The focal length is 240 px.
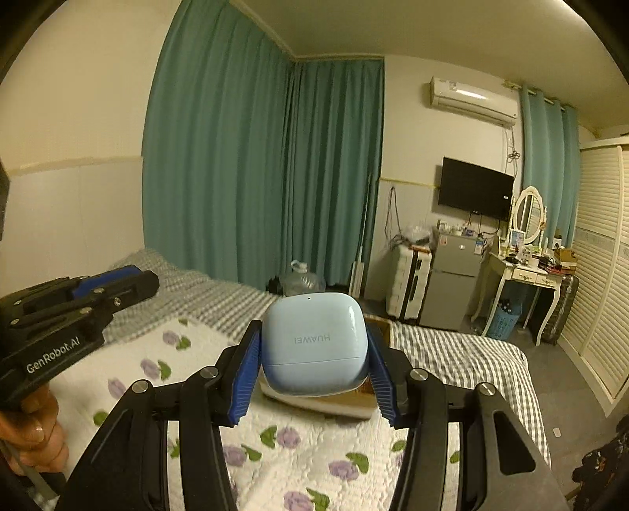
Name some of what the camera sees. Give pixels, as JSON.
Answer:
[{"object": "cardboard box", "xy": [379, 326]}]

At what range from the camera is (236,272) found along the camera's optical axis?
1756 millimetres

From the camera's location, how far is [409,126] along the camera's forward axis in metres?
1.818

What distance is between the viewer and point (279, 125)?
1.978m

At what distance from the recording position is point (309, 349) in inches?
3.70

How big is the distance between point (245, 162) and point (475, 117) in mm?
2086

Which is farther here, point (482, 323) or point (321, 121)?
point (321, 121)

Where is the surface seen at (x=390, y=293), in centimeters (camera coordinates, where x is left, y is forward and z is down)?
(-62.7, 192.3, 24.7)

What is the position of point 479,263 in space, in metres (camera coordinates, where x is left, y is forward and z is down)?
(-1.296, 1.589, 0.001)

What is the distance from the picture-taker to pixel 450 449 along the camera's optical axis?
26.5cm

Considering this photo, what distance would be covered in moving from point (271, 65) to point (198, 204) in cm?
146.0

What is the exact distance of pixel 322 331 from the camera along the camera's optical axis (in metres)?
0.098

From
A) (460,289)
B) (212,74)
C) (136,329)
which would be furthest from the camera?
(460,289)

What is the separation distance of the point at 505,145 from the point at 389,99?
1194 millimetres

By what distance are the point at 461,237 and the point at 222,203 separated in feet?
5.696

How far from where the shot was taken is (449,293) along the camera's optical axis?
1710mm

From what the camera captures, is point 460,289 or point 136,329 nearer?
point 136,329

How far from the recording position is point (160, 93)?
0.778 meters
